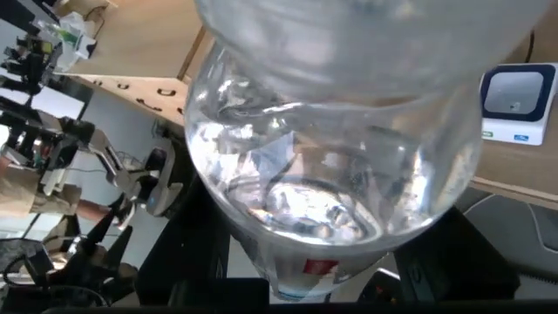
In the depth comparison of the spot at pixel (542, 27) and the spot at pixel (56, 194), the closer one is the spot at pixel (542, 27).
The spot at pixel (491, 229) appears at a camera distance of 39 inches.
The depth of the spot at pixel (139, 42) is 46 inches.
